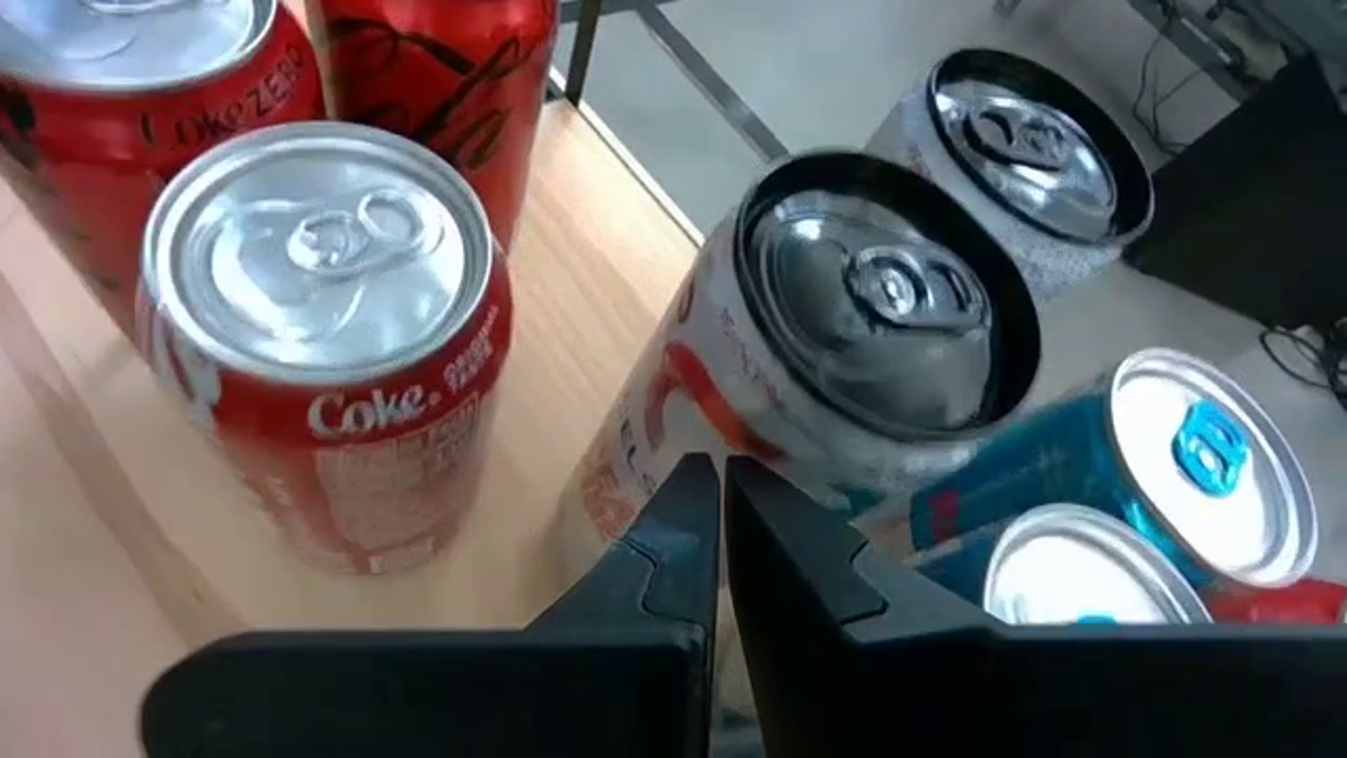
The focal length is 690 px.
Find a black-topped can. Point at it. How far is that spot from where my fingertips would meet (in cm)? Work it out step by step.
Where the fingertips would meet: at (736, 494), depth: about 10.9 cm
Black-topped can: at (998, 129), depth: about 14.2 cm
Ahead = object depth - fingertip depth = 14.2 - 10.9 = 3.3 cm
Right of the fingertips: about 5.8 cm
Down from the fingertips: about -7.0 cm
Straight-line distance = sqrt(ahead^2 + right^2 + down^2) = sqrt(3.3^2 + 5.8^2 + (-7.0)^2) = 9.7 cm
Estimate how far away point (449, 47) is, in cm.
16.6
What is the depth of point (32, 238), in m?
0.27
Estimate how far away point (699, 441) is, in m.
0.12
